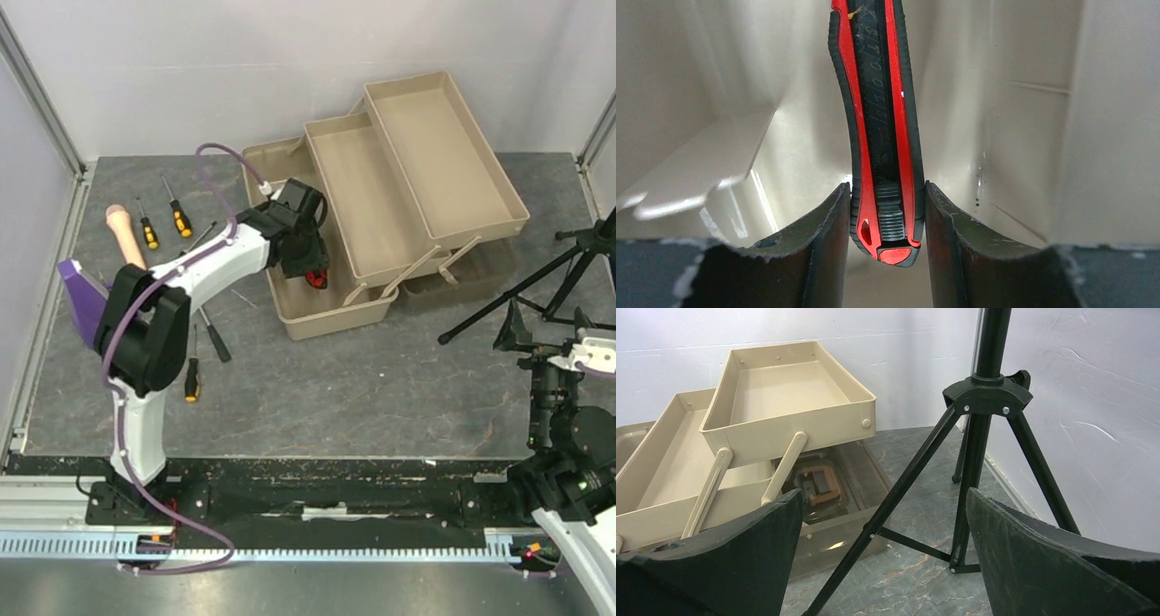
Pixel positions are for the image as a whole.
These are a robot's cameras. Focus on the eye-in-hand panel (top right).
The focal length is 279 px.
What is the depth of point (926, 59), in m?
0.189
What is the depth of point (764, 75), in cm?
16.6
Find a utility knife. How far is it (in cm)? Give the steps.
Pixel: (883, 127)
Edges: (849, 135), (917, 127)
Size in pixels = √((917 - 849)² + (135 - 127)²) = 68 px
Real size ≈ 3.1 cm
Distance = focal length · real size / size in pixels = 279 · 3.1 / 68 = 12.7 cm
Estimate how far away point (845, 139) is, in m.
0.193
